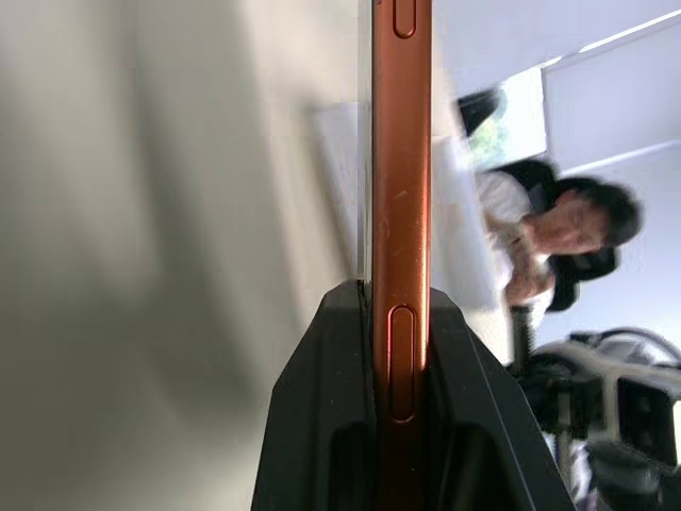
**Is the gap between the camera and point (x=405, y=444) smaller than 43 millimetres?
A. Yes
B. No**
B

**Using depth, how far is point (x=540, y=364) from point (x=416, y=184)?
A. 250 millimetres
B. 136 millimetres
C. 74 millimetres
D. 458 millimetres**
A

**Find out if point (x=410, y=358) is farther than 30 millimetres from the camera
A. Yes
B. No**
A

**please estimate depth for point (x=317, y=124)
A. 211 millimetres
B. 387 millimetres**
A

**Distance, point (x=317, y=124) to point (x=410, y=358)?
A. 170 millimetres
B. 78 millimetres**
A

**Give me the range from the camera to point (x=540, y=364).
A. 147 millimetres
B. 271 millimetres**
B

**Which is nearer in depth, point (x=619, y=406) or point (x=416, y=184)?
A. point (x=619, y=406)
B. point (x=416, y=184)**
B

